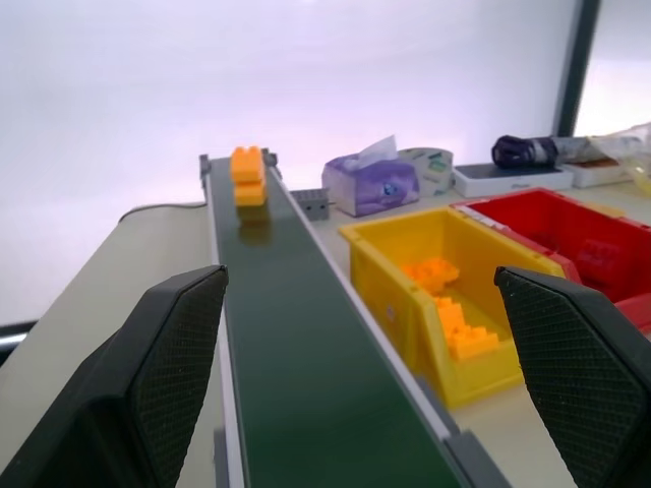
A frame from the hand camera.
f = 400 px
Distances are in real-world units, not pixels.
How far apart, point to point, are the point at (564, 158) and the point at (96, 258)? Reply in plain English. The straight-line distance between the point at (564, 158) and the point at (96, 258) is 73.2 centimeters.
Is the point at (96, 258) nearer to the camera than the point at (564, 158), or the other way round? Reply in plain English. Of the point at (564, 158) and the point at (96, 258), nearest the camera position is the point at (96, 258).
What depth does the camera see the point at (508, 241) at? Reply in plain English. The scene depth at the point at (508, 241) is 33.1 centimeters.
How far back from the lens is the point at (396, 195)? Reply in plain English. The distance from the camera to the point at (396, 195) is 60.0 centimeters.
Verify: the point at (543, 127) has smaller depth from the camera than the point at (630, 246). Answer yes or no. No.
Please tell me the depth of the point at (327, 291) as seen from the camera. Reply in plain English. Relative to the camera, the point at (327, 291) sits at a depth of 27.9 centimeters.
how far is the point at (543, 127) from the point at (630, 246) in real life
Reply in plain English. The estimated distance from the point at (543, 127) to the point at (630, 246) is 75.0 centimeters.
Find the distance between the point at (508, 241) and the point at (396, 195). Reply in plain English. A straight line from the point at (508, 241) to the point at (396, 195) would be 28.2 centimeters long.
